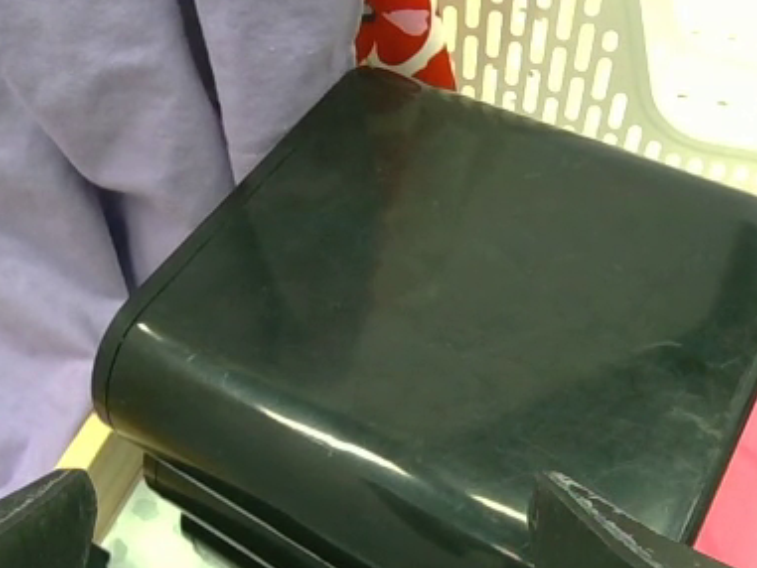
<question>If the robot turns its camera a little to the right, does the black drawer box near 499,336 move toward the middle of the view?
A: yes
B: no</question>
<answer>A: yes</answer>
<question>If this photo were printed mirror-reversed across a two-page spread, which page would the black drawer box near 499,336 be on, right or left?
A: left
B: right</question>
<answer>A: left</answer>
